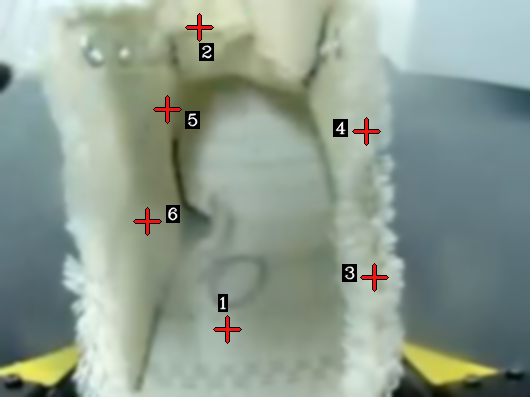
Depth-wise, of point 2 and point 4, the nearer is point 4.
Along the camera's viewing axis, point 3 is nine centimetres out.
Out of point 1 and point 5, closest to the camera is point 1.
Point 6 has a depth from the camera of twelve centimetres.
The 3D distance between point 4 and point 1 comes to seven centimetres.
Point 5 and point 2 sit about three centimetres from each other.
